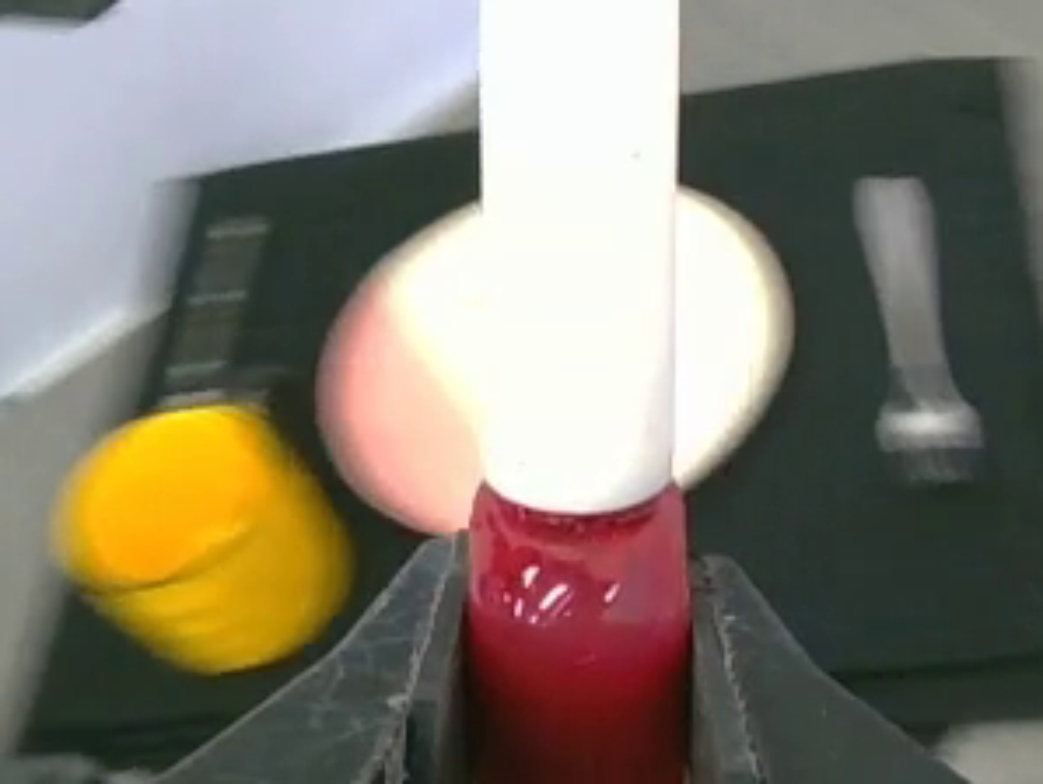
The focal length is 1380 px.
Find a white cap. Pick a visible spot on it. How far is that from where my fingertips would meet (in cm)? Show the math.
Where the fingertips would meet: pixel (592, 584), depth ≈ 14.9 cm
White cap: pixel (579, 1), depth ≈ 9.5 cm
Forward = object depth − fingertip depth = 9.5 − 14.9 = -5.4 cm
Right of the fingertips ≈ 0.0 cm
Down from the fingertips ≈ -4.7 cm
Total distance = √(forward² + right² + down²) = √((-5.4)² + 0.0² + (-4.7)²) = 7.2 cm
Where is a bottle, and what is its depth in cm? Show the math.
Location: (579, 593)
Opposite edges: (481, 425), (670, 425)
Size in the image = 670 − 481 = 189 px
Physical size ≈ 1.5 cm
Distance = focal length × physical size ÷ size in the image = 1380 × 1.5 ÷ 189 = 11.0 cm
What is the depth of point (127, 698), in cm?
59.3
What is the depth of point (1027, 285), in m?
0.61
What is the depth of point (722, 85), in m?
0.74
